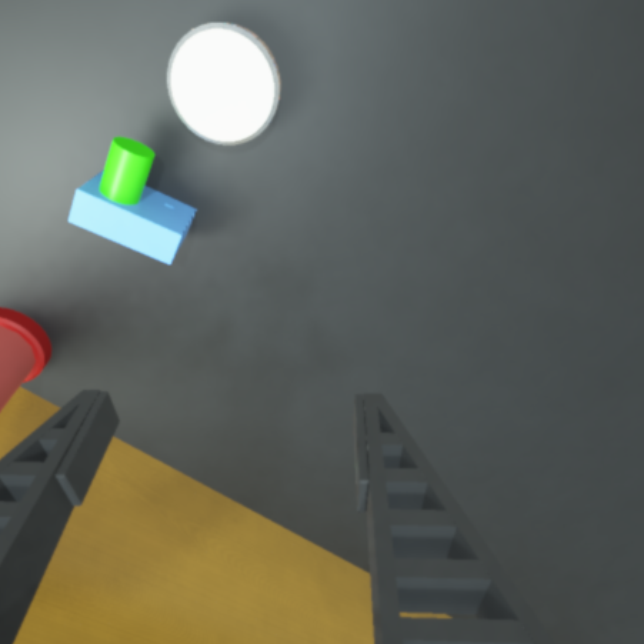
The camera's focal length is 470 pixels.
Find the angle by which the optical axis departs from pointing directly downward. 33°
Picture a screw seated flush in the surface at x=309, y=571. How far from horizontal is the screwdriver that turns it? 0°
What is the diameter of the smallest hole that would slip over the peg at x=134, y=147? 0.03 metres
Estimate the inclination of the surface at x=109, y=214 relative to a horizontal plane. 0°
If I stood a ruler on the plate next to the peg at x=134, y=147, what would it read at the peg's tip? 0.04 metres
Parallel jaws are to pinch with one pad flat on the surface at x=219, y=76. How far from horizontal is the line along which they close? 90°
